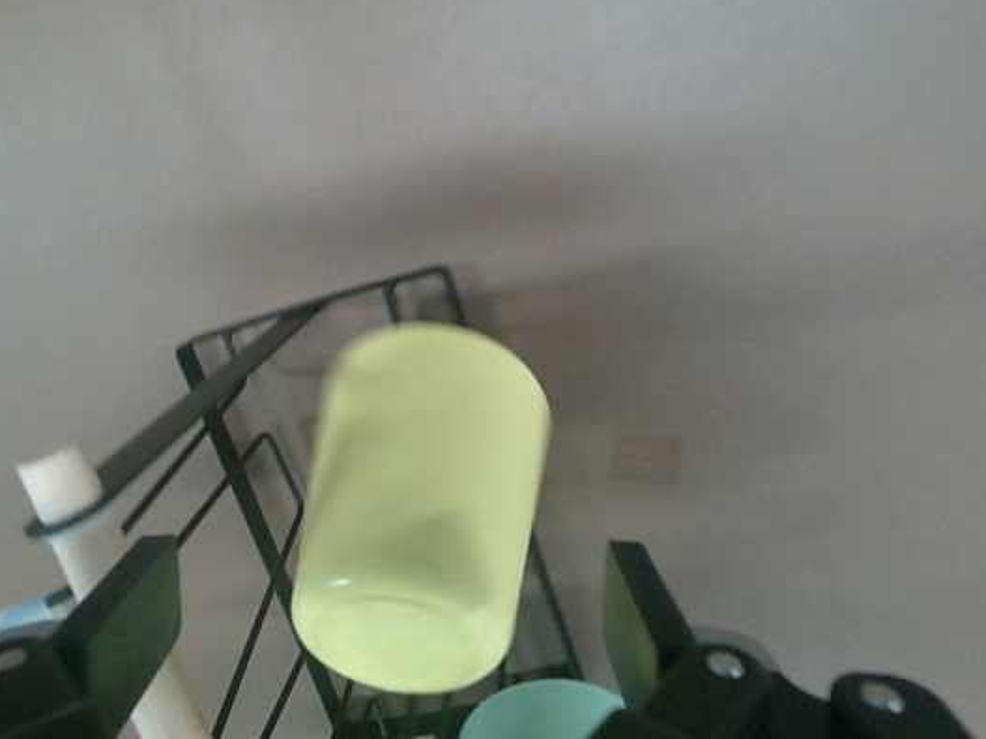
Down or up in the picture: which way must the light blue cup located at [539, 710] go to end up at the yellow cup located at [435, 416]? up
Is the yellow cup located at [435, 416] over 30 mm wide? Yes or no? yes
